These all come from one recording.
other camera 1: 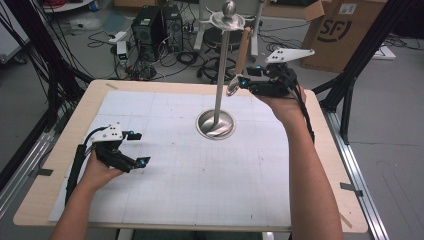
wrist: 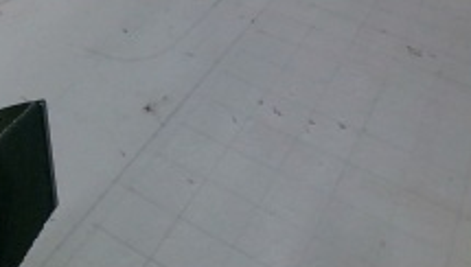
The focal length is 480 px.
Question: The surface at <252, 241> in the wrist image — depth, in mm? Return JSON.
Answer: {"result_mm": 179}

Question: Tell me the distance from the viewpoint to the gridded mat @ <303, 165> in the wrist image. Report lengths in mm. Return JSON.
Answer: {"result_mm": 205}

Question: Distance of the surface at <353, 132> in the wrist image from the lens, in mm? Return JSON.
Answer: {"result_mm": 219}

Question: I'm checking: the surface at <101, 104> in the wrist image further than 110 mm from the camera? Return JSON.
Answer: {"result": true}

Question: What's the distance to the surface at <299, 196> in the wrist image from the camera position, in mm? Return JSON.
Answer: {"result_mm": 194}

